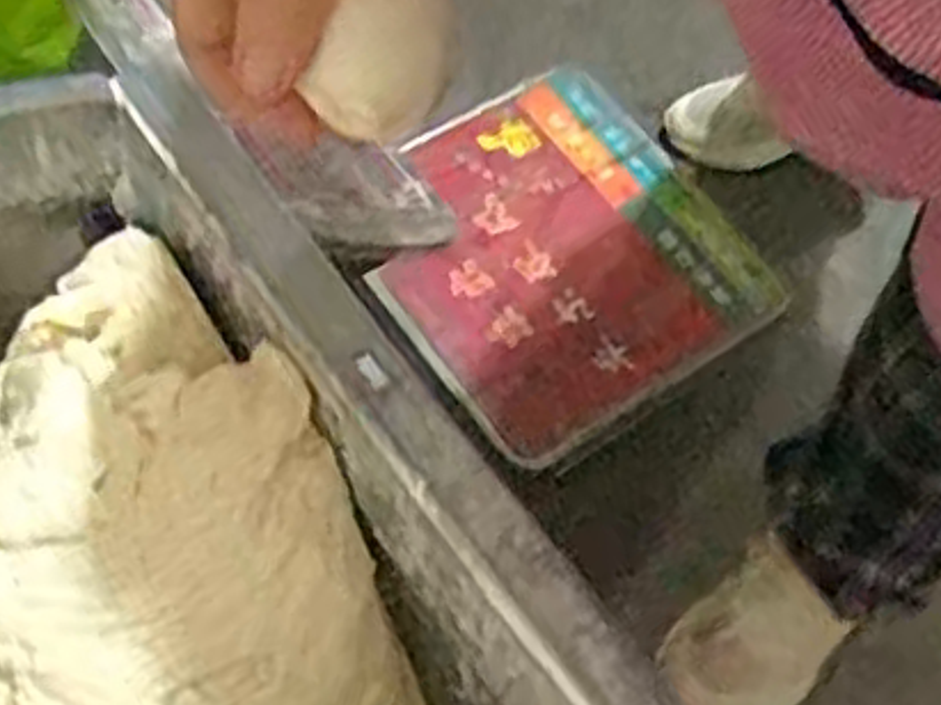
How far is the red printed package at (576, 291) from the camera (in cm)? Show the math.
Endpoints: (446, 123), (661, 397)
Real size ≈ 30.3 cm
Apparent size = √((661 − 446)² + (397 − 123)²) = 348 px
Focal length ≈ 1310 px
Distance from the camera = focal length × real size / apparent size = 1310 × 30.3 / 348 = 114.1 cm
